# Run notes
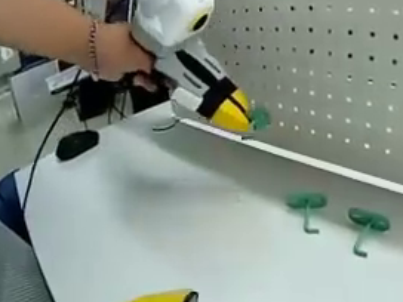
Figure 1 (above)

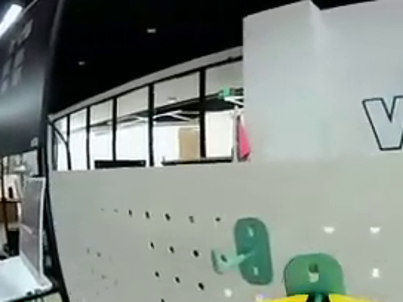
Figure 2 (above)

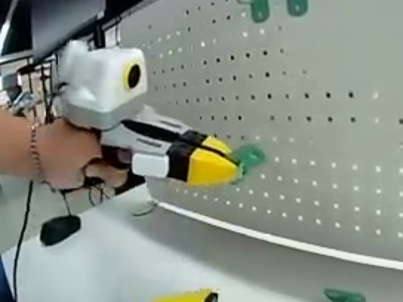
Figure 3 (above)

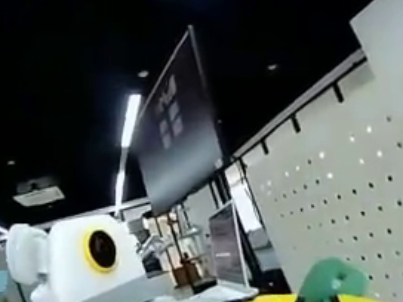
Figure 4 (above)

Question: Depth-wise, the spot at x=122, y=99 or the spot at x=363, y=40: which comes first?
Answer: spot at x=363, y=40

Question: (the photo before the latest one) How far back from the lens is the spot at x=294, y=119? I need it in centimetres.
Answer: 34.2

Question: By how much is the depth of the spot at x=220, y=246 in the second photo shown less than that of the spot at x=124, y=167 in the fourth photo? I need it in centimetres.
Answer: 483.5

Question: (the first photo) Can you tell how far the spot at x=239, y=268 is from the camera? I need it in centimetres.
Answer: 27.1

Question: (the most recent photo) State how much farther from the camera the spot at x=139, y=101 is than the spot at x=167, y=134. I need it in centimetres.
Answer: 244.4

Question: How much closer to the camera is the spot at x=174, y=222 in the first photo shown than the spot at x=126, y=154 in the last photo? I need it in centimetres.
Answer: 430.9

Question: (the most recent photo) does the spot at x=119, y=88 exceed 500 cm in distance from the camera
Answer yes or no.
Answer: no

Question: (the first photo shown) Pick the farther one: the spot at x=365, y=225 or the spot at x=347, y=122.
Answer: spot at x=347, y=122

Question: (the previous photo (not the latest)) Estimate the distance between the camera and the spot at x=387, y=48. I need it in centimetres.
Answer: 24.0

